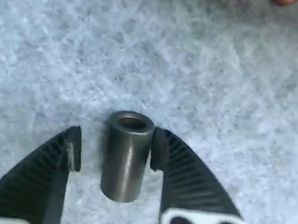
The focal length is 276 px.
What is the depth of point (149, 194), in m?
0.13
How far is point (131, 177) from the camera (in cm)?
11.1
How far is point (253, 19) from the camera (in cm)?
9.9
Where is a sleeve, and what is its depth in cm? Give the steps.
Position in the image: (125, 168)
Opposite edges: (113, 200), (134, 112)
Apparent size = √((134 - 113)² + (200 - 112)²) = 90 px
True size ≈ 3.8 cm
Distance from the camera = focal length · true size / apparent size = 276 · 3.8 / 90 = 11.7 cm
